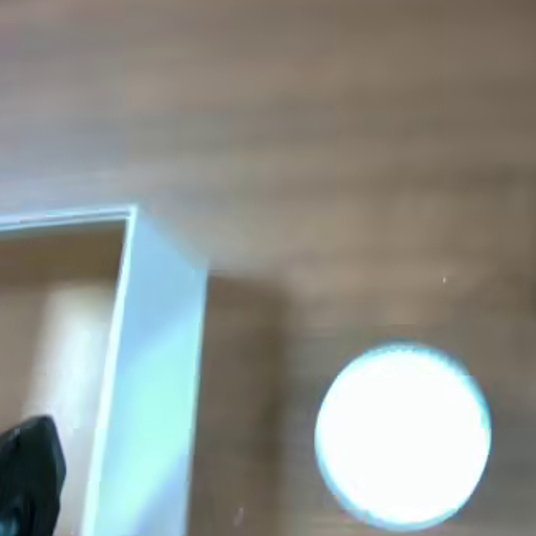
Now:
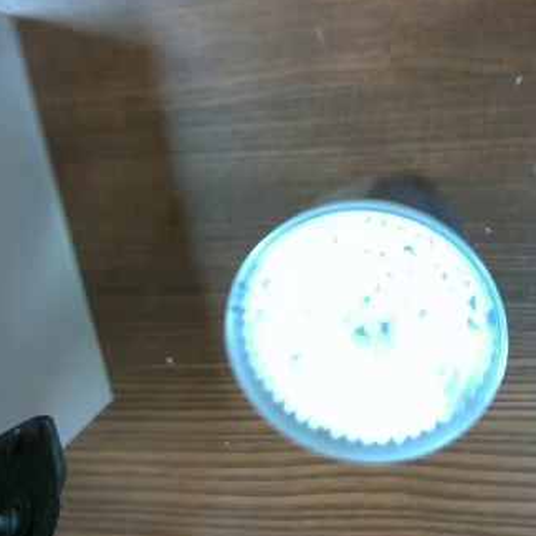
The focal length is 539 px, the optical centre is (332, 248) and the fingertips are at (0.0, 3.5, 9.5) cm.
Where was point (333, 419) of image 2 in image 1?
[376, 501]
